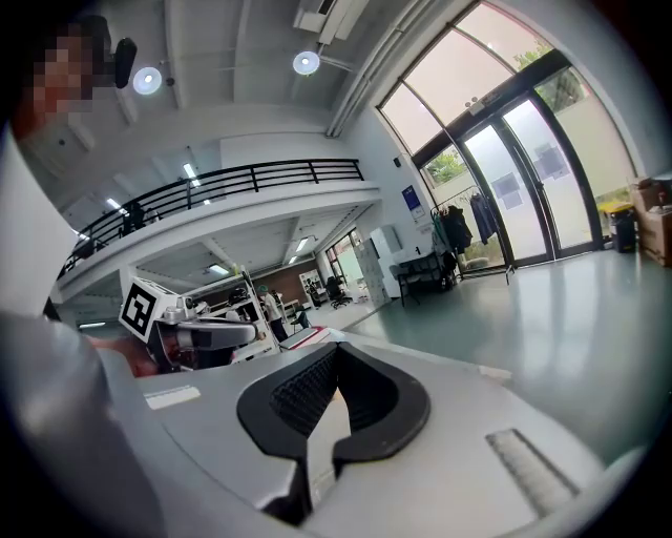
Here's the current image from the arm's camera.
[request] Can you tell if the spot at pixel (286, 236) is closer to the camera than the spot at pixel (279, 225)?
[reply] No.
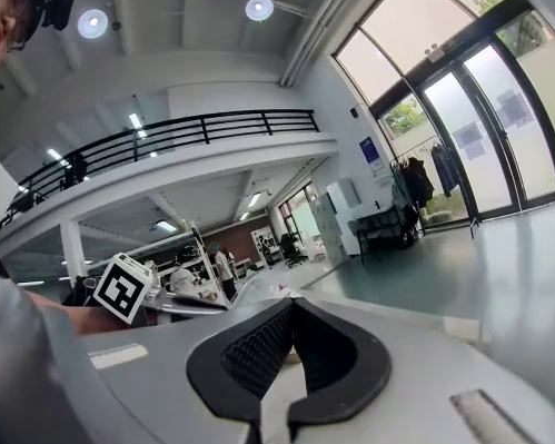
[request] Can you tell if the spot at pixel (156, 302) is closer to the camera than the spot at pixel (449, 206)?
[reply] Yes.
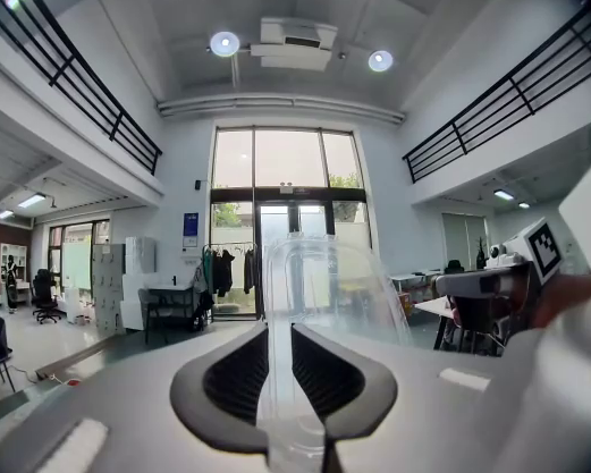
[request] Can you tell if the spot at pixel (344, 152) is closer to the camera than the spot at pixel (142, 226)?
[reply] No.
